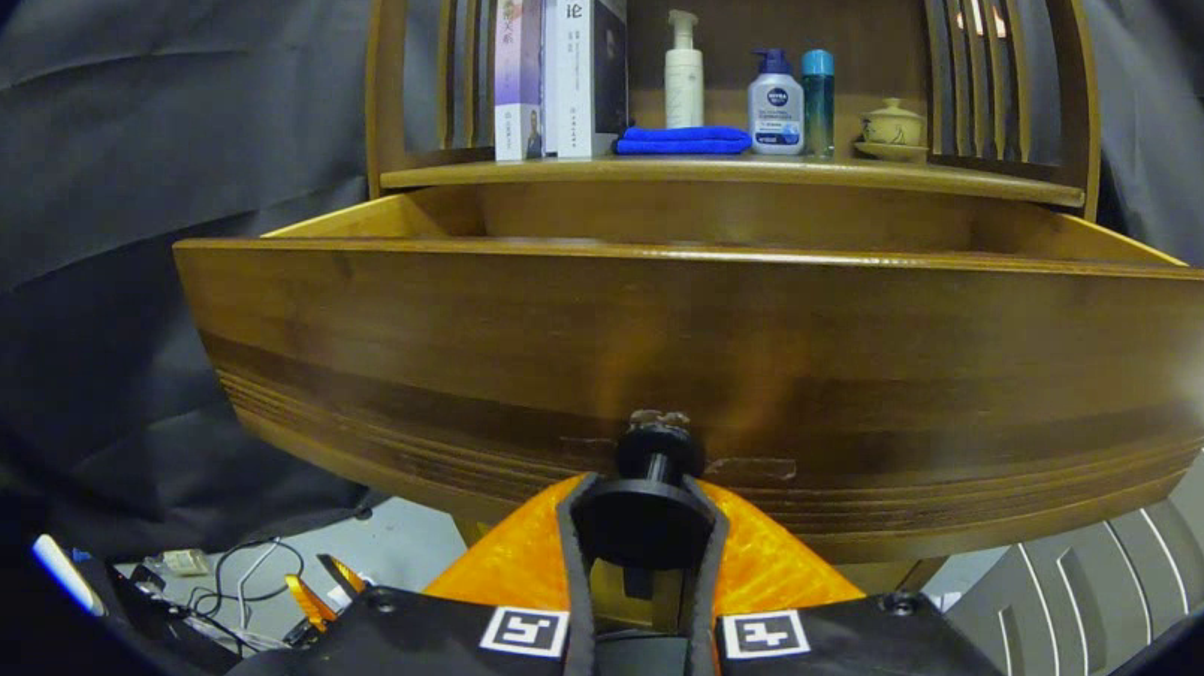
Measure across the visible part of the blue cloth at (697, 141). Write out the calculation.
True size ≈ 13.0 cm
Edge pixels: (616, 141), (750, 141)
Size in pixels = 750 - 616 = 134 px
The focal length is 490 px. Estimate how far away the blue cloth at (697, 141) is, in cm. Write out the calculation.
Distance from the camera = focal length · true size / size in pixels = 490 · 13.0 / 134 = 47.5 cm
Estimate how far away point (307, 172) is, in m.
0.675
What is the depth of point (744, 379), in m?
0.142
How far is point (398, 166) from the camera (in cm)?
34.8
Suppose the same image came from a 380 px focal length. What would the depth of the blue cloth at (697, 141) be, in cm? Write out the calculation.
Distance from the camera = focal length · true size / size in pixels = 380 · 13.0 / 134 = 36.9 cm
